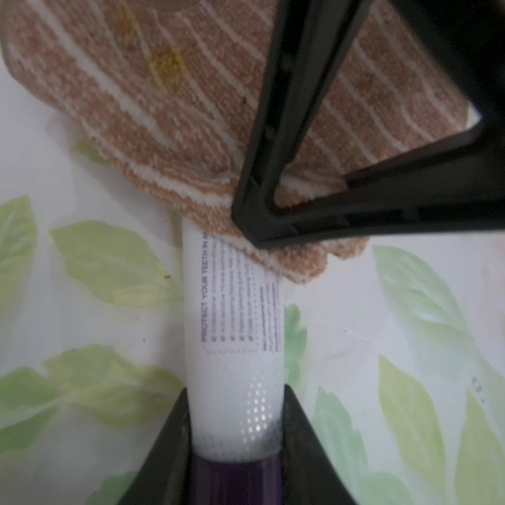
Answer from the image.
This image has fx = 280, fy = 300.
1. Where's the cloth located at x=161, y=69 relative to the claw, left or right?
left
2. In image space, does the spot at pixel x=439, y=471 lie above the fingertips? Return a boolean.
False
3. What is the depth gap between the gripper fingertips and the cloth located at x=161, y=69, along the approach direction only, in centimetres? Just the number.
5.4
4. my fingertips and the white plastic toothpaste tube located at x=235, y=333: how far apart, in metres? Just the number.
0.029
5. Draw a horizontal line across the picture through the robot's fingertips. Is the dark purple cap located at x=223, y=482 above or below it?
Below
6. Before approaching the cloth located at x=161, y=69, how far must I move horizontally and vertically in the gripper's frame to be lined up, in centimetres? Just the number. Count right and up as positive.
[-2.8, 9.5]
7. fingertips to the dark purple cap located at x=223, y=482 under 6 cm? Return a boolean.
True
